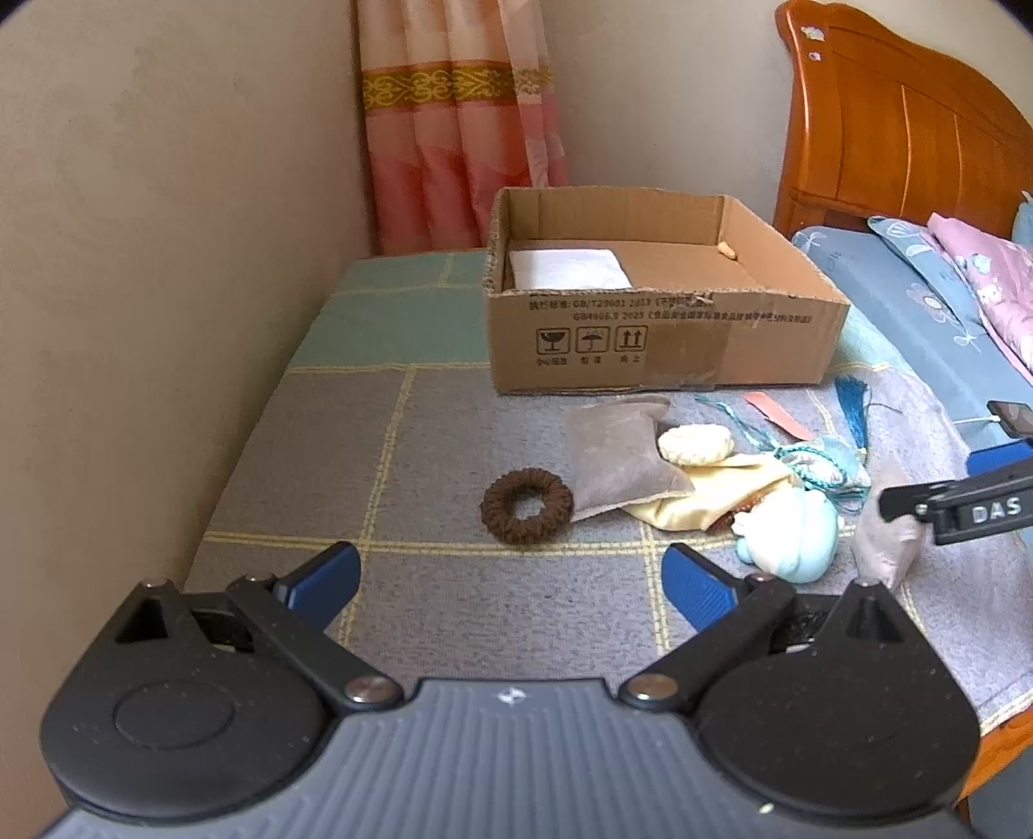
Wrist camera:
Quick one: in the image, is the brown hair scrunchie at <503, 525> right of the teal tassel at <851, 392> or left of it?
Left
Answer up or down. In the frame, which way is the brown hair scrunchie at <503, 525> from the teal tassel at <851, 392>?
Down
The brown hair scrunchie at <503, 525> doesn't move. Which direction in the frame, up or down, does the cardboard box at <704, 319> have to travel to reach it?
Down
